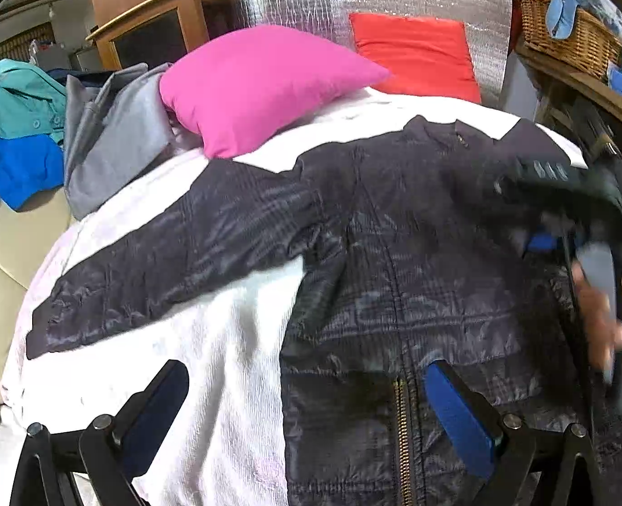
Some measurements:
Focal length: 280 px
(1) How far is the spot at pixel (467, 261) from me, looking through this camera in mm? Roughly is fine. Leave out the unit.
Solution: 233
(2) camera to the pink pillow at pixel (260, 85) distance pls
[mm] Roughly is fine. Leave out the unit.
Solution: 452
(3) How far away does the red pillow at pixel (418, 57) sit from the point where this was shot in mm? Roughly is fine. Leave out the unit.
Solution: 690
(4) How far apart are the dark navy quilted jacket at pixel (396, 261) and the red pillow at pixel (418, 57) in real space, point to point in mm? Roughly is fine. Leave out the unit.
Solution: 837
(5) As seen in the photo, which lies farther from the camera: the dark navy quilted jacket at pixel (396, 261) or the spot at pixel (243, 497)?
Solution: dark navy quilted jacket at pixel (396, 261)
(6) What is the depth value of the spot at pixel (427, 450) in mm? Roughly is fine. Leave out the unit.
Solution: 139
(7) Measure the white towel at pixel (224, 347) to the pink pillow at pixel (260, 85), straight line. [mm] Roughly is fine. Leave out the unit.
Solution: 460
